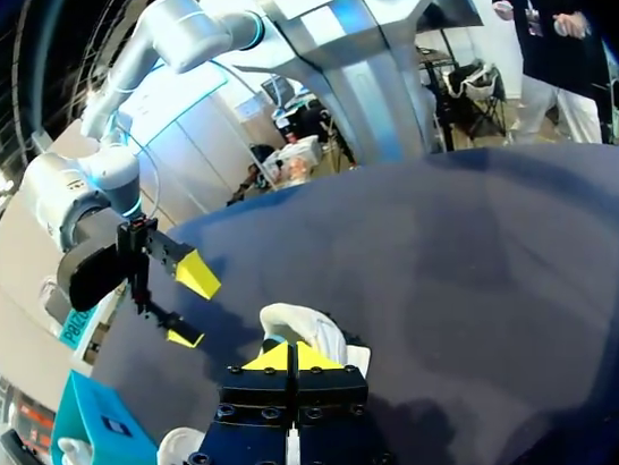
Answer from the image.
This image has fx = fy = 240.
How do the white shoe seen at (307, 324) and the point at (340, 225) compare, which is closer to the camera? The white shoe seen at (307, 324).
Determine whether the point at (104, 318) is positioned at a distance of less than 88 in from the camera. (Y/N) Y.
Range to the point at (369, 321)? ~10.5 in.
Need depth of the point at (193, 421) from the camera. ~9.7 in.
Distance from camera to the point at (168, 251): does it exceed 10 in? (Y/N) N.
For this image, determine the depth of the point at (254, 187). ~109.1 in.
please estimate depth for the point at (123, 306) ~26.0 in.
